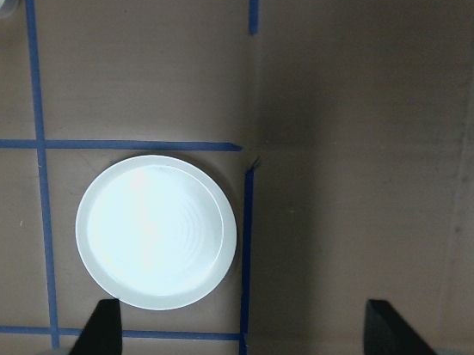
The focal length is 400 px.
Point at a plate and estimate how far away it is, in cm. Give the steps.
Position in the image: (156, 232)
Edge pixels: (83, 196), (228, 268)
Span in pixels = sqrt((228 - 83)**2 + (268 - 196)**2) = 162 px
Real span ~ 18.7 cm
Distance from the camera = focal length * real span / span in pixels = 400 * 18.7 / 162 = 46.2 cm
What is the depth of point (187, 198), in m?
0.456
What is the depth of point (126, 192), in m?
0.457
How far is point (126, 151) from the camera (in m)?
0.452
